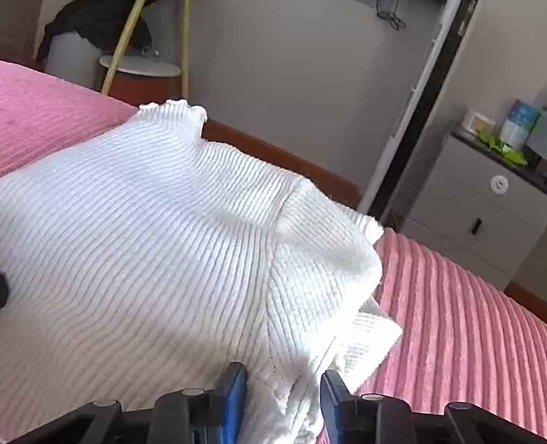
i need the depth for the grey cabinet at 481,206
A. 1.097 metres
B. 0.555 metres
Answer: A. 1.097 metres
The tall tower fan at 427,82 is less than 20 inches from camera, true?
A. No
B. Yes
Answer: A. No
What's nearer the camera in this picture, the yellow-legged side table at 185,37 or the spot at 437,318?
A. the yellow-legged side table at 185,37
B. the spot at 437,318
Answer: B. the spot at 437,318
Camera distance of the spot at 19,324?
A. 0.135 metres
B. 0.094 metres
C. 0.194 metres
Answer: A. 0.135 metres
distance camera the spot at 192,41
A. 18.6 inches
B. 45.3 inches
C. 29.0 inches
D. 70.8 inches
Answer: D. 70.8 inches
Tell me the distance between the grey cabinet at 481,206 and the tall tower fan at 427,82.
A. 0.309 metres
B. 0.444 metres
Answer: B. 0.444 metres
